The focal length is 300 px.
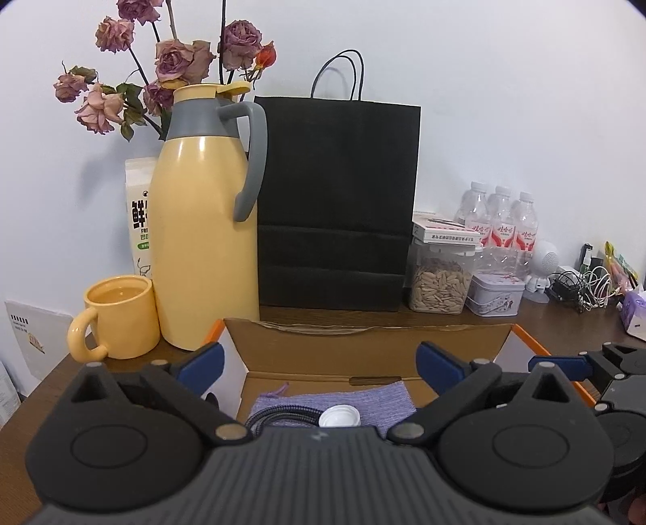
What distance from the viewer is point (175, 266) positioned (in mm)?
307

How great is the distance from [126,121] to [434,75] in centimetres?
53.8

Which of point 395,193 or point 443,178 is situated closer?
point 395,193

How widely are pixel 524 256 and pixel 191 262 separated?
60.2 centimetres

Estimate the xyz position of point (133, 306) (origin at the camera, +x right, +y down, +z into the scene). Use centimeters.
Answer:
(-21.5, 4.2, 29.7)

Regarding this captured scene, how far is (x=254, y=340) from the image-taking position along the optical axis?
29.0 cm

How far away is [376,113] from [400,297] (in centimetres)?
28.8

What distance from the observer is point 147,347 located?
1.048 ft

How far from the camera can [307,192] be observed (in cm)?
43.6

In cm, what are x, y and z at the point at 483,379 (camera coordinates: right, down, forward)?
(5.1, 3.5, 8.1)

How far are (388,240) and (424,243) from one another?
0.06 m

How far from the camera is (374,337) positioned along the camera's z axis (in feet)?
0.96

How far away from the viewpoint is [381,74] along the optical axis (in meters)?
0.46

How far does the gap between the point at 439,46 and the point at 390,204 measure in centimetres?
36.5

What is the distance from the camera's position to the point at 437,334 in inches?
11.59

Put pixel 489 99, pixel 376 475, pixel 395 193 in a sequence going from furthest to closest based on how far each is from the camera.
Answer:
pixel 489 99 → pixel 395 193 → pixel 376 475

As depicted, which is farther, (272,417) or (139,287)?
(139,287)

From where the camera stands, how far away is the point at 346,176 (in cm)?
42.6

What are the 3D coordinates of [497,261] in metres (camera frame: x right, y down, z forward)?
(0.350, -0.017, 0.525)

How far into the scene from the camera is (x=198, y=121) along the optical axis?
28.1cm

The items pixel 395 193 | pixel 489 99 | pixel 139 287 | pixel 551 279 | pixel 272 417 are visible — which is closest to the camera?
pixel 272 417

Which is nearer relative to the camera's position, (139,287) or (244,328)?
(244,328)

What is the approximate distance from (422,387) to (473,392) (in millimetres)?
254
